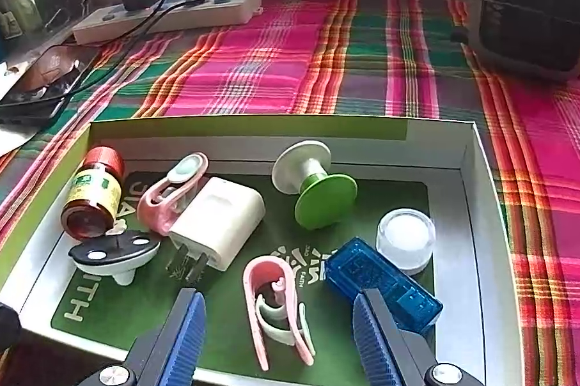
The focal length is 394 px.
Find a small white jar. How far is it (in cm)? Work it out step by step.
Pixel: (406, 238)
Edge pixels: (382, 218), (431, 257)
Size in the image = sqrt((431 - 382)**2 + (257 - 218)**2) = 63 px
Real size ~ 2.9 cm
Distance from the camera = focal length * real size / size in the image = 394 * 2.9 / 63 = 18.1 cm
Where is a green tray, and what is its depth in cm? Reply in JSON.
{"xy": [253, 127], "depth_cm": 22.2}
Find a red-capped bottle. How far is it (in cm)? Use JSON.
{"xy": [93, 194], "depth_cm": 19.7}
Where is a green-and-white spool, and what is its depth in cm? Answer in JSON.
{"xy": [314, 185], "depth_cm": 17.7}
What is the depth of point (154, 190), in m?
0.206
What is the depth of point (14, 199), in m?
0.256
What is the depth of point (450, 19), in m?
0.378
